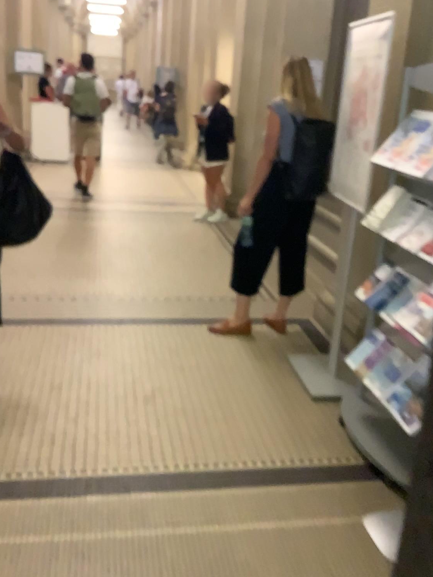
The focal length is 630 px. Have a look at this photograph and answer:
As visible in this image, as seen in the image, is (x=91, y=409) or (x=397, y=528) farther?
(x=91, y=409)

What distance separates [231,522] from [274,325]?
1876mm

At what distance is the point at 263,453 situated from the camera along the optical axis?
2.66 metres

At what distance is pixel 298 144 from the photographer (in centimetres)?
354

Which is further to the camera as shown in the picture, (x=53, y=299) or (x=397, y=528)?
(x=53, y=299)

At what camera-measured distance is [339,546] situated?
2.16 m

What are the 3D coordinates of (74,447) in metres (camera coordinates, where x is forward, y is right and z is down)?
(2.60, -0.58, 0.64)

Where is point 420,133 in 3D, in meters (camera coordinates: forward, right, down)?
(2.49, 0.82, -0.62)

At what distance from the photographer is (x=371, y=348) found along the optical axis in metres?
2.80

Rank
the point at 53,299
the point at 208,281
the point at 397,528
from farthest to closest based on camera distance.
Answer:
1. the point at 208,281
2. the point at 53,299
3. the point at 397,528

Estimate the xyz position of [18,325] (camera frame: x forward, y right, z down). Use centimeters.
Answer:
(378, -118, 22)

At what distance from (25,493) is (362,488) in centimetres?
126

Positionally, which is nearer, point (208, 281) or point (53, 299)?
point (53, 299)

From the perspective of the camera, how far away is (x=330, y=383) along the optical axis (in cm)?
323

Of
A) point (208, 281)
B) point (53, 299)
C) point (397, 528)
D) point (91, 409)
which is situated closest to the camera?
point (397, 528)

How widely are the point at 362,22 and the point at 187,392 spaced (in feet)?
6.45

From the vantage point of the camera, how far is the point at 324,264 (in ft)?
15.3

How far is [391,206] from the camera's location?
8.54 ft

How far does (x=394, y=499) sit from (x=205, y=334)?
1.72m

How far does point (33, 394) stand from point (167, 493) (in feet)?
3.14

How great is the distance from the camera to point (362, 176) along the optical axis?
9.41 ft

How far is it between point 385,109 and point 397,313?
1.06m

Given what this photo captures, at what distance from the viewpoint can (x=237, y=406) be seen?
3.02 meters
